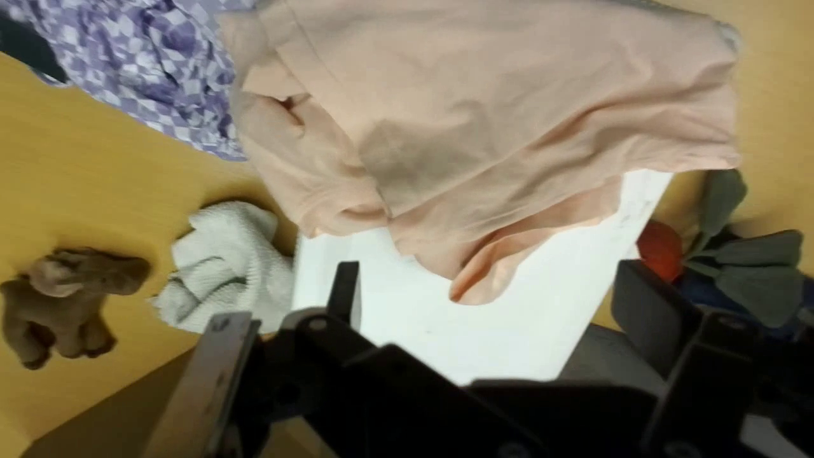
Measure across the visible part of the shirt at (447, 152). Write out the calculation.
Physical size ≈ 33.1 cm
Endpoints: (245, 152), (738, 152)
Apparent size = 738 − 245 = 493 px
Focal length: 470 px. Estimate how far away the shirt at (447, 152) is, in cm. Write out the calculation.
Depth = focal length × physical size ÷ apparent size = 470 × 33.1 ÷ 493 = 31.6 cm
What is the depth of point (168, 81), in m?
0.438
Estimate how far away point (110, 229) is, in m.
0.550
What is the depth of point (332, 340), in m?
0.105
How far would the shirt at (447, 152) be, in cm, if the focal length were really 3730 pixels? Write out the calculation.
Depth = focal length × physical size ÷ apparent size = 3730 × 33.1 ÷ 493 = 250.4 cm
